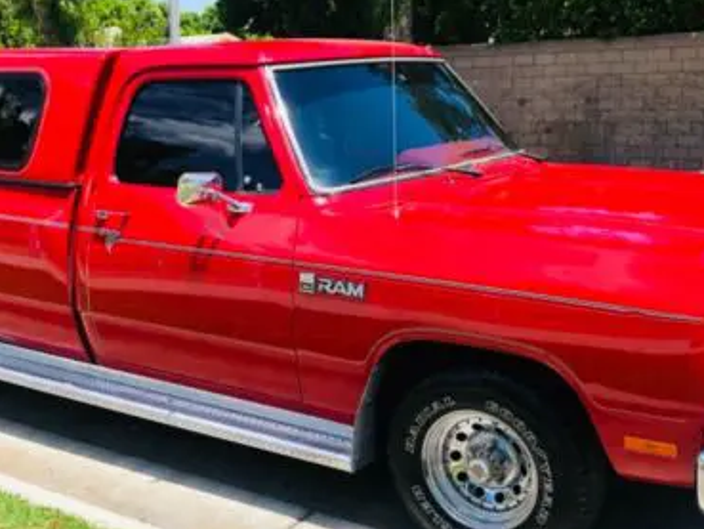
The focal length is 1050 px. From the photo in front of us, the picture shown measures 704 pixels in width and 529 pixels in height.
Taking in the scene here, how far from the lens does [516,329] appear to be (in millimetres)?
3793

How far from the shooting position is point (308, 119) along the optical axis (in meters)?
4.63

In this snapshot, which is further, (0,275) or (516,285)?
(0,275)

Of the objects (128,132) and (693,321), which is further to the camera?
(128,132)

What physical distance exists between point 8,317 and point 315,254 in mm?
2219

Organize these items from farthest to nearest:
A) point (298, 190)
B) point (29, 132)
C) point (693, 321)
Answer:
1. point (29, 132)
2. point (298, 190)
3. point (693, 321)

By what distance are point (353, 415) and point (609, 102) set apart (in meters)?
16.4

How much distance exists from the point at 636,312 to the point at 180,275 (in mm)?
2065

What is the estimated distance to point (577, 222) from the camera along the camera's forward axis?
3.98 m

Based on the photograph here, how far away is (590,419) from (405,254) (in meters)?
0.91

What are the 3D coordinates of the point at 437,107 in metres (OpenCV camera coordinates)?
(0.43, -0.78, 5.33)

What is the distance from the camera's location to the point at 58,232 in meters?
5.19

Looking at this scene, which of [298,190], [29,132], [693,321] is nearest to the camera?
[693,321]

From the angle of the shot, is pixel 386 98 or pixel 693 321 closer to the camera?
pixel 693 321

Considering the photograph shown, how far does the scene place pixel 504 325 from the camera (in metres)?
3.81

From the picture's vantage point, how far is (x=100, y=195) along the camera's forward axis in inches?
199

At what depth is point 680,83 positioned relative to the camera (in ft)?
61.9

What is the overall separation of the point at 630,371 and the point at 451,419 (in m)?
0.80

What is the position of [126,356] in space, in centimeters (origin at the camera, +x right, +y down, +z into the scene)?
(-110, 45, 509)

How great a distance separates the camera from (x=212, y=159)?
474 cm

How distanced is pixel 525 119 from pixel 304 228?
668 inches

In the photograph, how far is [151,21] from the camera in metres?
60.3

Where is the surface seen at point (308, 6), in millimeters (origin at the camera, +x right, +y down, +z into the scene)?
(-943, -5479, 22626)
